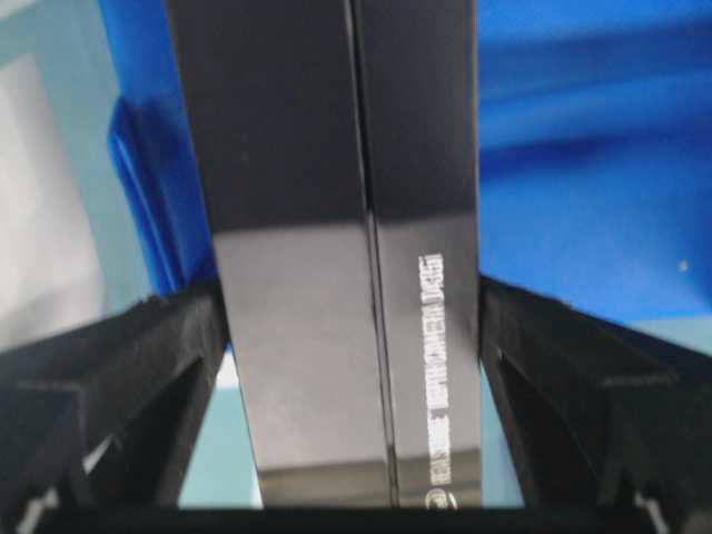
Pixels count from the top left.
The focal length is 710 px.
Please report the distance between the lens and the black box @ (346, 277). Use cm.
13.6 centimeters
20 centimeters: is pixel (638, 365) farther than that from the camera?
no
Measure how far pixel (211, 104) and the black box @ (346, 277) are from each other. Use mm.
41 millimeters
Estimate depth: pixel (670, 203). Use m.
0.233 meters
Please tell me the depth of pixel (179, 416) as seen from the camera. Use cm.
13.4 centimeters
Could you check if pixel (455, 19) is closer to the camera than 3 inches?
no
